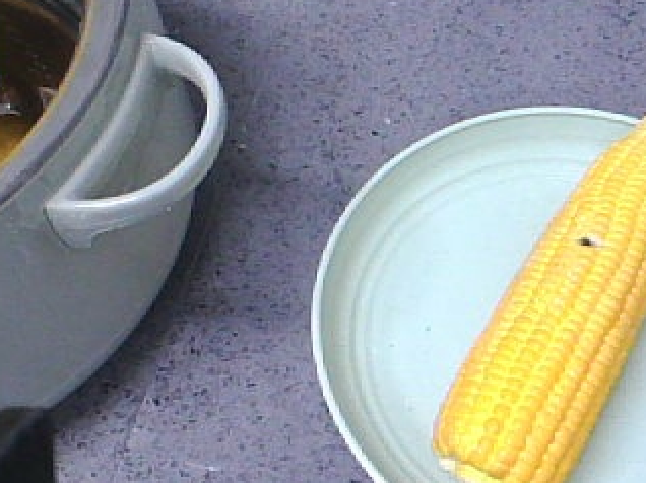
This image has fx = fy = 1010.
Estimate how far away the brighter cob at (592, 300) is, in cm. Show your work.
Actual size ≈ 4.5 cm
Edges: (523, 266), (639, 324)
Size in pixels = √((639 − 523)² + (324 − 266)²) = 130 px
Distance = focal length × actual size ÷ size in pixels = 1010 × 4.5 ÷ 130 = 35.0 cm
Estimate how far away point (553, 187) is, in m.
0.43
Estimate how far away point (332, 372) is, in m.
0.37
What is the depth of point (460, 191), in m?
0.43
